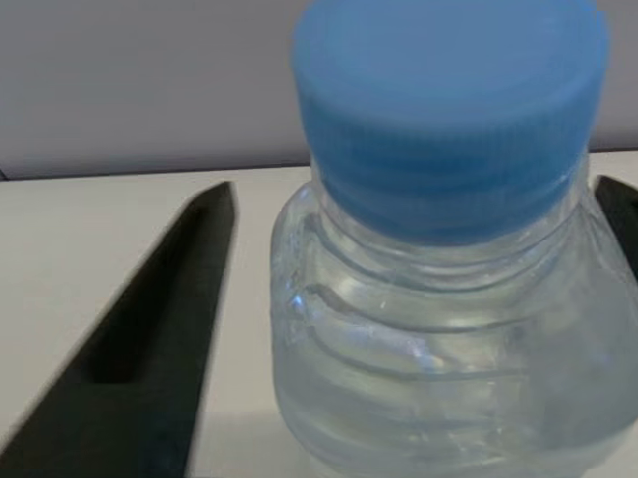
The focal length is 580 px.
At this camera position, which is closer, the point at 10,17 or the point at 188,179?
the point at 10,17

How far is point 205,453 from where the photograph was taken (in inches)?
8.46

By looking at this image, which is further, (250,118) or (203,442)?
(250,118)

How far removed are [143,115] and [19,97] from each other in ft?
0.19

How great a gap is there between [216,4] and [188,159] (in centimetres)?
9.5

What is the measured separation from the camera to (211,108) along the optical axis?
0.28 meters

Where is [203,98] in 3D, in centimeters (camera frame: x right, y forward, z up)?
(-5.3, 27.3, 6.5)

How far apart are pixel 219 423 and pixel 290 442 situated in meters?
0.03

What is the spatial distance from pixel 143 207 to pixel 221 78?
0.08 m

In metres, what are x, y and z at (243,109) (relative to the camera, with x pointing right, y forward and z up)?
(-0.035, 0.276, 0.061)

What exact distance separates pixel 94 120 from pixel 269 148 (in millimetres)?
85

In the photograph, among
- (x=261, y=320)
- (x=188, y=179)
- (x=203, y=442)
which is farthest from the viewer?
(x=188, y=179)

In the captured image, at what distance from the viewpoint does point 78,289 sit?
272mm

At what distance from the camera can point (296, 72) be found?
194mm

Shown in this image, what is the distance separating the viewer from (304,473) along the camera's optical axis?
203 mm

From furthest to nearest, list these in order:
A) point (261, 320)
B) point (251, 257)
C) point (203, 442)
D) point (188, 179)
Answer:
point (188, 179) → point (251, 257) → point (261, 320) → point (203, 442)

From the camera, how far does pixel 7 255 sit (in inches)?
11.53

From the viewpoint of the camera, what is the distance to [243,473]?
207 millimetres

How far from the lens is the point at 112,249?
0.28 metres

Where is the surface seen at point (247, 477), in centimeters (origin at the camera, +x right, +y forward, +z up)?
(-2.4, 20.6, -8.3)

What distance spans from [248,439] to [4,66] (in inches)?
7.72

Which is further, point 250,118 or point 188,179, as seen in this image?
point 188,179

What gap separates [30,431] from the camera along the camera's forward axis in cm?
7.0
